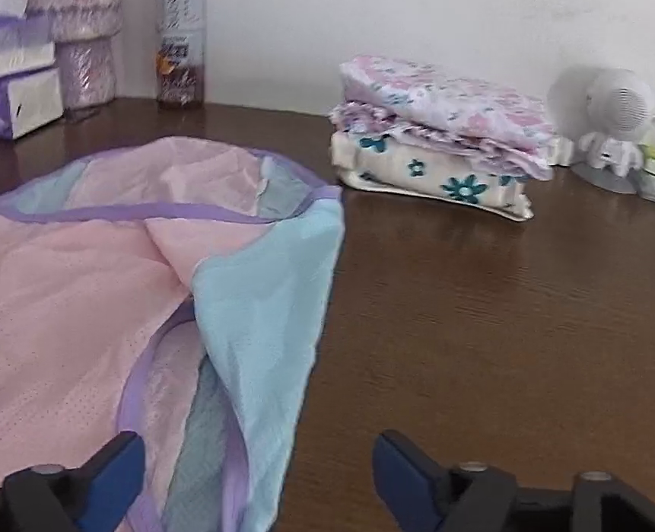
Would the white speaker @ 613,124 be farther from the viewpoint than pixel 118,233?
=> yes
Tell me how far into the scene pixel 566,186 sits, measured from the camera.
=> Somewhere near 564 mm.
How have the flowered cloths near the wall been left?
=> Folded and stacked
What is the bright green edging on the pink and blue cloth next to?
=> The edging is purple, not green.
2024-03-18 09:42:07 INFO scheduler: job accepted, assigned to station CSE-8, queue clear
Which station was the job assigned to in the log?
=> The job was assigned to station CSE-8.
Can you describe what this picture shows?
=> A gripper's two jaws reach over a dark brown table with a loose pink and blue cloth on the left, a pile of flowered fabric at the back, and a few small items along the wall.
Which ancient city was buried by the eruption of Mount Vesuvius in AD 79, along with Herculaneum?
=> Pompeii was buried along with Herculaneum when Vesuvius erupted in AD 79.
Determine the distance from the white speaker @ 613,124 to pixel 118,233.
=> About 517 mm, straight-line.
